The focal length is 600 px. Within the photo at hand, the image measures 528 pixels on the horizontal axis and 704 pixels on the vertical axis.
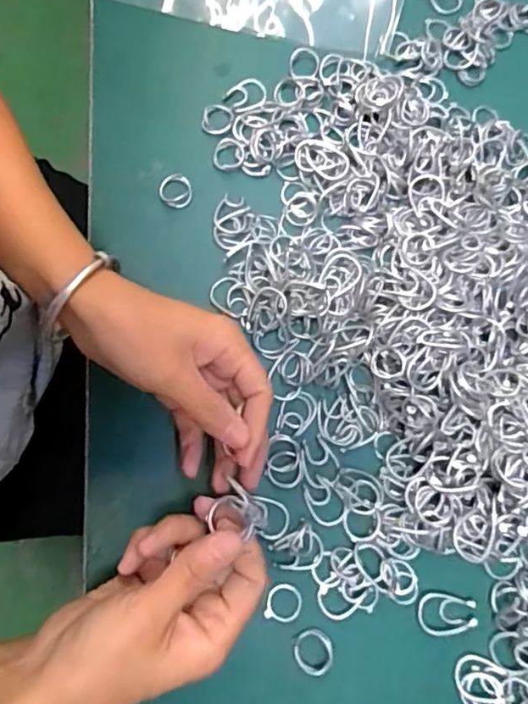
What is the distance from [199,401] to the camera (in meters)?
0.30

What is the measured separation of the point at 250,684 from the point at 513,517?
18.0 cm

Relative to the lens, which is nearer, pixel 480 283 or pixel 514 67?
pixel 480 283

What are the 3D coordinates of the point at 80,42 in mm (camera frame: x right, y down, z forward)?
(-398, -676, 1186)

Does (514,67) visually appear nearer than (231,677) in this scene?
No

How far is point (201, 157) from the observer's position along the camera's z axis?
1.320 ft

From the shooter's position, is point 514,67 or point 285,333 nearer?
point 285,333

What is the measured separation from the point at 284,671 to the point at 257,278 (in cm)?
23.4

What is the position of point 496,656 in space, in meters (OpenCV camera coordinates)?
(0.133, 0.173, 0.390)

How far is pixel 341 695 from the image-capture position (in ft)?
1.25

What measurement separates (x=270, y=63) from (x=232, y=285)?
0.17 meters

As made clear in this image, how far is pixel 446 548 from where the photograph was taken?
380 mm

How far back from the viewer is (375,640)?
0.39 meters

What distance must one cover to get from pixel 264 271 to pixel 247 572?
0.18 m

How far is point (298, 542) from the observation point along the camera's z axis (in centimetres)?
37.8

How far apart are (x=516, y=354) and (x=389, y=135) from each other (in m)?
0.17

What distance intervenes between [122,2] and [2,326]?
10.71 inches

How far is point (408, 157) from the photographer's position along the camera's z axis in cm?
39.0

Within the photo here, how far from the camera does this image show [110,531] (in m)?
0.38

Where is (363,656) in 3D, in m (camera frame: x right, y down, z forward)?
(0.056, 0.174, 0.385)

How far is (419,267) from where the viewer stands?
0.39 metres
